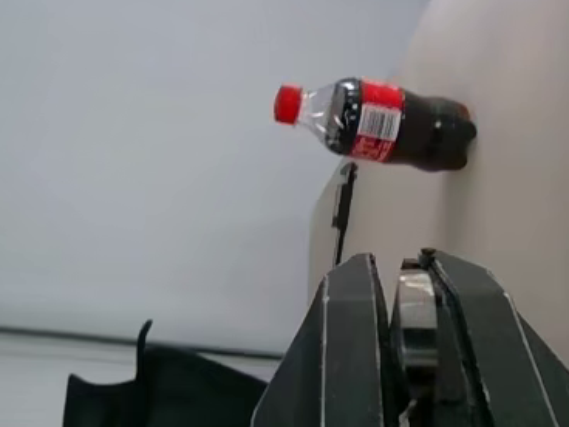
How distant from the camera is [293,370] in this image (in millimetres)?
69

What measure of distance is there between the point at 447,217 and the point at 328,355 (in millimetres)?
449

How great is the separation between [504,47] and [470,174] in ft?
0.32

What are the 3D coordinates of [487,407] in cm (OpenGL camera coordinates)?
(2.0, -2.0, -5.9)

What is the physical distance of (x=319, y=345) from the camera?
69 millimetres

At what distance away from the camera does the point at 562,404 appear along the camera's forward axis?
61 mm

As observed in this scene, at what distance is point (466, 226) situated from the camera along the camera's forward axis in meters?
0.46

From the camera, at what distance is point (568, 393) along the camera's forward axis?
0.06 m

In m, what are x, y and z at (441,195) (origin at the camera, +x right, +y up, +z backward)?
(0.134, 0.015, -0.512)

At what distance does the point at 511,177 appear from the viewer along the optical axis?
0.41 m

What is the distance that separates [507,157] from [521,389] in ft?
1.24

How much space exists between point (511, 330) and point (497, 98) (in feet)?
1.32

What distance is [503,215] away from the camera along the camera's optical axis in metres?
0.41

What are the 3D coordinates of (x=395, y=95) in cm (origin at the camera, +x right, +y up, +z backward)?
(8.4, 8.9, -45.5)

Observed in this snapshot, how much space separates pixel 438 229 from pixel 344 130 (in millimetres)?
127

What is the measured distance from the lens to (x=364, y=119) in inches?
17.56

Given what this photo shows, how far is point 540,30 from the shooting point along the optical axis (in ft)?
1.29
